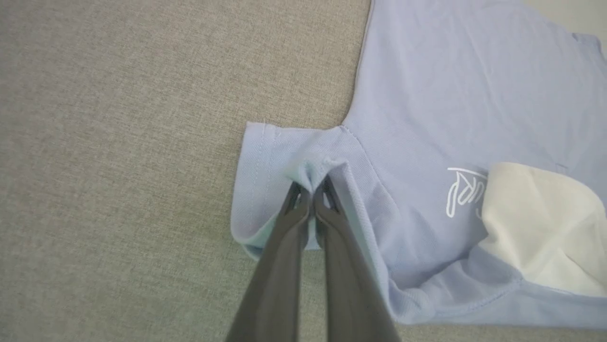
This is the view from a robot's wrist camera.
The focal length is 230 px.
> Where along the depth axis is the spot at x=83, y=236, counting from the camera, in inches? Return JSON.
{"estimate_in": 4.6}
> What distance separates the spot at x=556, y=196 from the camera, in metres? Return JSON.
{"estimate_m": 0.138}
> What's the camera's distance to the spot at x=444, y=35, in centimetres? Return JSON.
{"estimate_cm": 22.0}
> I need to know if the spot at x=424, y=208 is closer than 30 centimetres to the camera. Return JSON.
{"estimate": true}
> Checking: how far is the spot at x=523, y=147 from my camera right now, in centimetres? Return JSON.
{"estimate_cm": 20.0}
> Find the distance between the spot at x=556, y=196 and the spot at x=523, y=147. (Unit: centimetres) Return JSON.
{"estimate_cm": 8.1}
